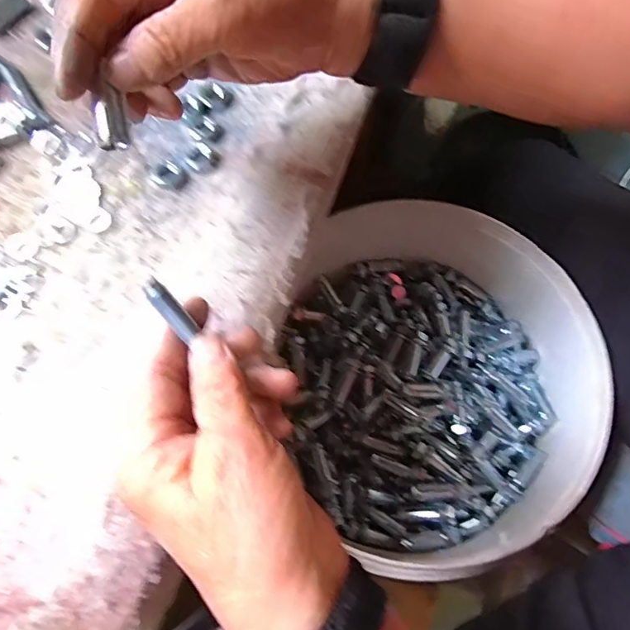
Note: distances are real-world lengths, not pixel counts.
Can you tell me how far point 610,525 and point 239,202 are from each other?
0.39m

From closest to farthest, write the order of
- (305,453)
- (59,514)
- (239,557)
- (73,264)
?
(239,557) → (59,514) → (73,264) → (305,453)

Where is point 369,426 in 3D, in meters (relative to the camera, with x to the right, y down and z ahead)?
(0.052, 0.106, 0.481)

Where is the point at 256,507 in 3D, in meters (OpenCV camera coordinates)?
(-0.019, 0.064, 0.170)

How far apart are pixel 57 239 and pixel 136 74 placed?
125mm

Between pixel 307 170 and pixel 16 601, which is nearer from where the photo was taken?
pixel 16 601

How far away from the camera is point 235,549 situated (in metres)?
0.17

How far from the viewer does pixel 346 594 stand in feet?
0.59

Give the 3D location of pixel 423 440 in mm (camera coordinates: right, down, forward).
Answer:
(102, 117, 470)

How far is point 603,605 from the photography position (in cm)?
31.0

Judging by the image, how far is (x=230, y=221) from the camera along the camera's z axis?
11.31 inches

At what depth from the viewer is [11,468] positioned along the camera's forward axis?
24.5cm

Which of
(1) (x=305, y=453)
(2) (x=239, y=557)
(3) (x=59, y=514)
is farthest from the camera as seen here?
(1) (x=305, y=453)

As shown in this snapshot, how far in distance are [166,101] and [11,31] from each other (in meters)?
0.20

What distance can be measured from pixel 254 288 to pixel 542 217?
31.1 cm

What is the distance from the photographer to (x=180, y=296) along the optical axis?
269 mm

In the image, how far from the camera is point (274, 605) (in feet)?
0.53

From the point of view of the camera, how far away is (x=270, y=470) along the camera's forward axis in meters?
0.18

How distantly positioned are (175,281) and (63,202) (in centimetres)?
8.9

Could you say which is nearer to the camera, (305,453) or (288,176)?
(288,176)

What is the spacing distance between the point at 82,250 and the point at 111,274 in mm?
23

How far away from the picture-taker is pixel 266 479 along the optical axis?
6.86 inches

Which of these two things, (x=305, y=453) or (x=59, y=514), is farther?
(x=305, y=453)
